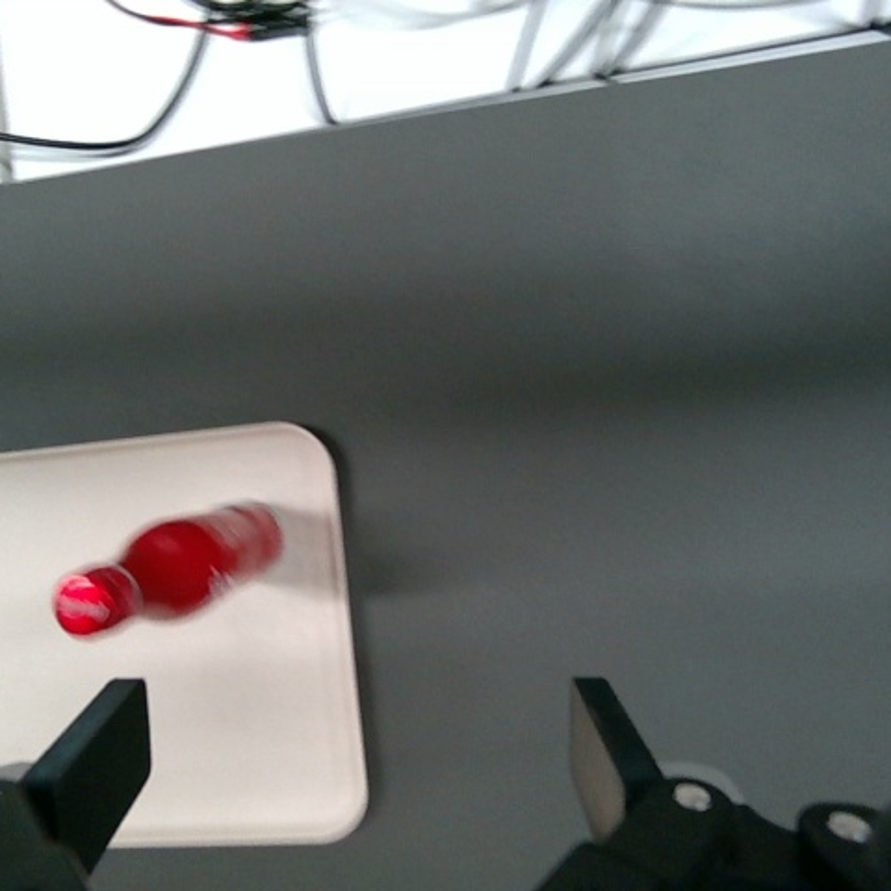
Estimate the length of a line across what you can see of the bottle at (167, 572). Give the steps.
Actual size: about 4.6 cm
Endpoints: (146, 529), (188, 614)
Size in pixels = sqrt((188 - 146)^2 + (614 - 529)^2) = 95 px
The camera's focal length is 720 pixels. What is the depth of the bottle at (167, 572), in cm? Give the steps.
Depth = focal length * actual size / size in pixels = 720 * 4.6 / 95 = 34.9 cm
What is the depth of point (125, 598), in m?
0.299
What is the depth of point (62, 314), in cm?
47.9
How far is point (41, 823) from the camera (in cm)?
9.4
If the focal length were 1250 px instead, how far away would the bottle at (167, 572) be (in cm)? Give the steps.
Depth = focal length * actual size / size in pixels = 1250 * 4.6 / 95 = 60.5 cm
